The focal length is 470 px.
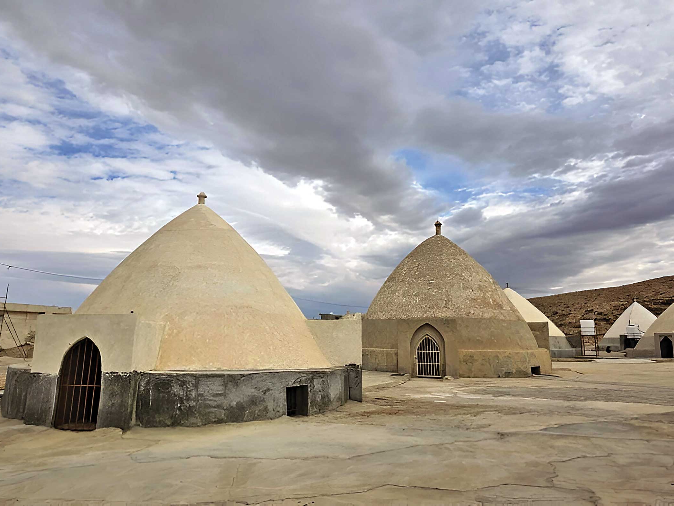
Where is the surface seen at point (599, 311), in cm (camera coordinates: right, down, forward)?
(4129, 919, 7434)

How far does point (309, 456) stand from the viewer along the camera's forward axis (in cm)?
688

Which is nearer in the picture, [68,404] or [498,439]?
[498,439]

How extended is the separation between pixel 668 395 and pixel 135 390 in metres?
14.6

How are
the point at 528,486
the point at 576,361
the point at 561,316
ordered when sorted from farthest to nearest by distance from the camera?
1. the point at 561,316
2. the point at 576,361
3. the point at 528,486

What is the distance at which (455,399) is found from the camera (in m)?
13.6

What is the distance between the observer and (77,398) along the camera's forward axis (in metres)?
9.65

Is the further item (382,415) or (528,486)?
(382,415)

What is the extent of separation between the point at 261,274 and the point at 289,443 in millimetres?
5873

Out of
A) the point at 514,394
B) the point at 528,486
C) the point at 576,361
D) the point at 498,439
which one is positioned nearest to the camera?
the point at 528,486

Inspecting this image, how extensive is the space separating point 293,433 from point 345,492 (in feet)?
11.0

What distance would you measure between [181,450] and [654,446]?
737 centimetres

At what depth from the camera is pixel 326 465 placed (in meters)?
6.43

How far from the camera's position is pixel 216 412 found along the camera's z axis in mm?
8995

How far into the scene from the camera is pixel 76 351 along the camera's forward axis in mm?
9557

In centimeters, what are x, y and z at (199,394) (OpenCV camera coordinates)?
(-264, 271, 897)

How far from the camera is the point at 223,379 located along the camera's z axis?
360 inches

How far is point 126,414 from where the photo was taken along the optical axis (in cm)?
863

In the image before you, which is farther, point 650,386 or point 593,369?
point 593,369

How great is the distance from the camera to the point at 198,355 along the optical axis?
9985mm

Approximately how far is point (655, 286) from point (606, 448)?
3327 inches

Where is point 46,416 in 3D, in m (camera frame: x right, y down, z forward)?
(-5.73, 3.21, 9.14)

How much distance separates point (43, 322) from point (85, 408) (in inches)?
77.3
